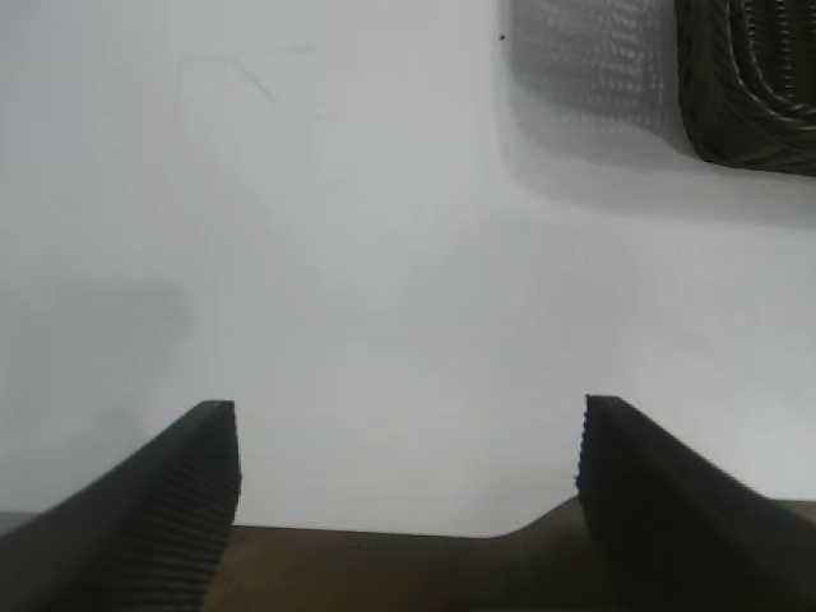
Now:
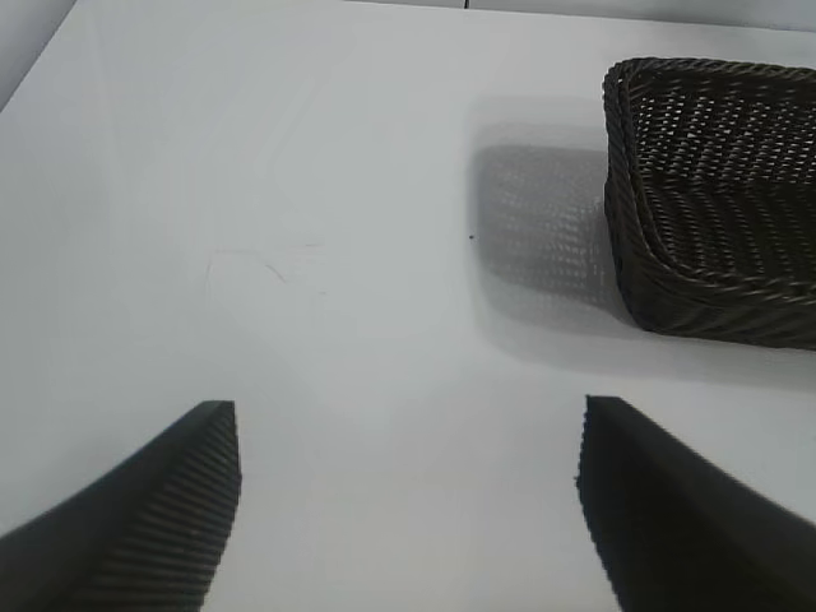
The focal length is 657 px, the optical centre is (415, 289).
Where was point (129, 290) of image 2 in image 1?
[83, 110]
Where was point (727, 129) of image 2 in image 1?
out of view
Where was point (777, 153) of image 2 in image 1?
out of view
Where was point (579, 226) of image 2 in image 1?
[639, 20]
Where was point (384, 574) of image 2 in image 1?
[396, 445]
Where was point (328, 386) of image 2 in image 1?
[329, 235]
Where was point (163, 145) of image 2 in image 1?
out of view
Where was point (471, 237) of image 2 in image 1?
[501, 37]
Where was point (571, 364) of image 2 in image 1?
[614, 205]
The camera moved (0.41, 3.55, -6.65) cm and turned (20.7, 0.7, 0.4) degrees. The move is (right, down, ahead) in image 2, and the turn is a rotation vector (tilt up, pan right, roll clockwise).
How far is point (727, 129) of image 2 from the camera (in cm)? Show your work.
In image 1: out of view, so can't triangulate
Depth by eye ~ 48.1 cm
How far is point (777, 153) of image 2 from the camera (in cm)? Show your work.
In image 1: out of view, so can't triangulate
Depth by eye ~ 49.2 cm
